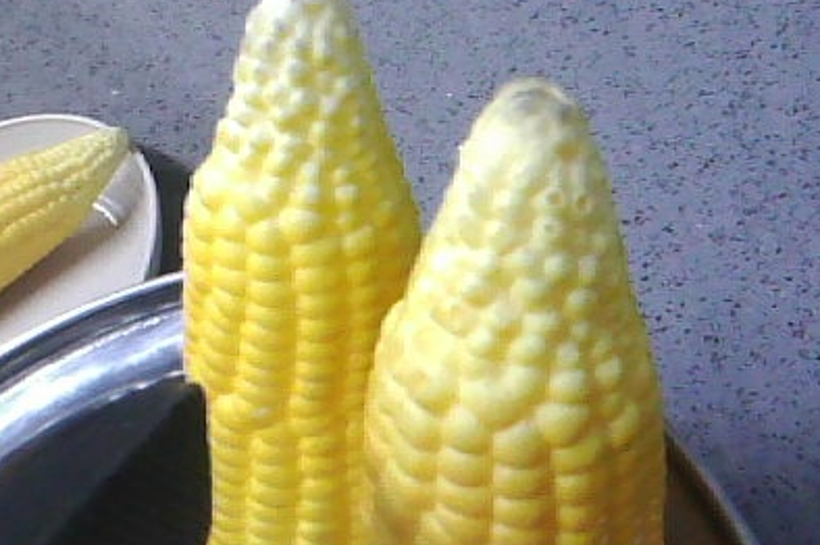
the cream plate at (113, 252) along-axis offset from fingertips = 30.0 centimetres.
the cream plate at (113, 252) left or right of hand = Left.
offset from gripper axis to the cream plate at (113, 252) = Left: 17.8 centimetres, down: 10.5 centimetres.
